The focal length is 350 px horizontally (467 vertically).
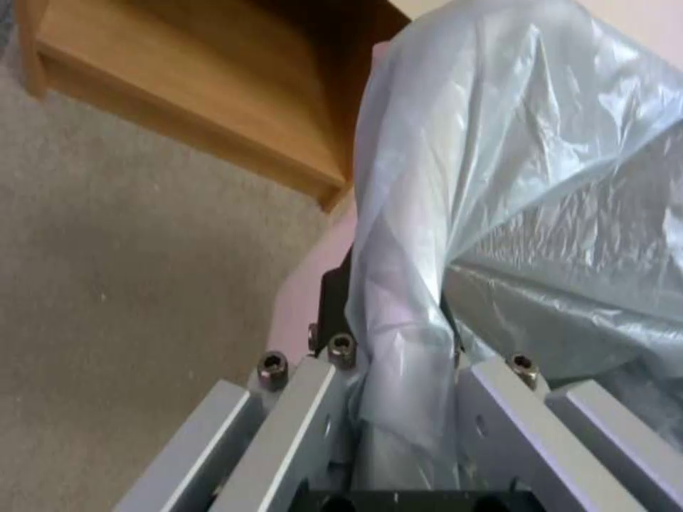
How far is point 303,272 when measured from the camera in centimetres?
52.0

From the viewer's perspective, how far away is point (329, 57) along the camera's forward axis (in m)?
0.593

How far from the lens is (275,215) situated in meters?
0.518

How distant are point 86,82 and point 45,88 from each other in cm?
4.4

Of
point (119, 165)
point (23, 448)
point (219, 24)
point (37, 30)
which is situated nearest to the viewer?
point (23, 448)

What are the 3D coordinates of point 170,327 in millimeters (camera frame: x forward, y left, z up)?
(394, 195, -61)

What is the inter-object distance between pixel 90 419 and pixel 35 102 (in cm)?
27.0

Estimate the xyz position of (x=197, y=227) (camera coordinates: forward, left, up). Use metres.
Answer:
(0.446, 0.186, 0.027)

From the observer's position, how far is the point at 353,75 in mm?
557

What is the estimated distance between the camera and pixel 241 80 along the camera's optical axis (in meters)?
0.470

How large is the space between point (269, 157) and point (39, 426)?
33.2 cm

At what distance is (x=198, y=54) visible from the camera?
443 mm

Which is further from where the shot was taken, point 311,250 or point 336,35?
point 336,35

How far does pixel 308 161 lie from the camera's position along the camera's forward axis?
19.48 inches

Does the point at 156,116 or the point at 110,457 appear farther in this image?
the point at 156,116

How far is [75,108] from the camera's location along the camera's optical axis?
1.323 feet

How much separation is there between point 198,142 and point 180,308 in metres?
0.170

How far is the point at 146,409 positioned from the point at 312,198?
320 millimetres

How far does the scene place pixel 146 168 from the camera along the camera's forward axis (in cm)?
43.1

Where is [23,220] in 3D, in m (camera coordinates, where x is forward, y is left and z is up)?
(0.348, 0.322, 0.027)

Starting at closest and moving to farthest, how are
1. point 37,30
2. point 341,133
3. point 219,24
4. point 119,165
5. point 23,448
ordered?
point 23,448 < point 37,30 < point 119,165 < point 219,24 < point 341,133

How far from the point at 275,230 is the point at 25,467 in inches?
12.70

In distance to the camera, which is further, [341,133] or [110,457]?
[341,133]
